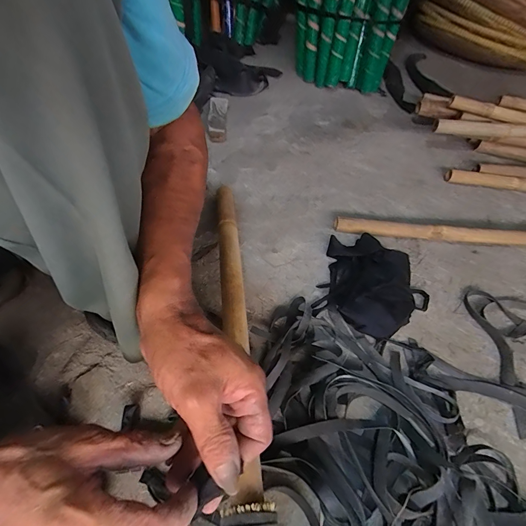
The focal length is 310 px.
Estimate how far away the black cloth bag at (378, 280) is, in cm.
54.7
